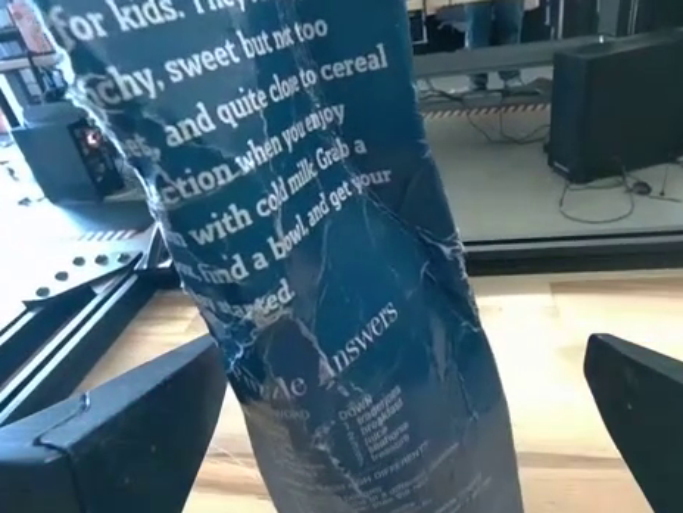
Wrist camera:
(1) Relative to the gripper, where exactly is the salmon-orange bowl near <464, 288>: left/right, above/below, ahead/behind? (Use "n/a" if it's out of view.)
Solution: n/a
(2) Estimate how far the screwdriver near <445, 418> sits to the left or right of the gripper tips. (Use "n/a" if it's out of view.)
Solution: n/a
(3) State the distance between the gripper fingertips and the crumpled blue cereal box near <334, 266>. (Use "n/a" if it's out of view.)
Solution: Approx. 39 millimetres
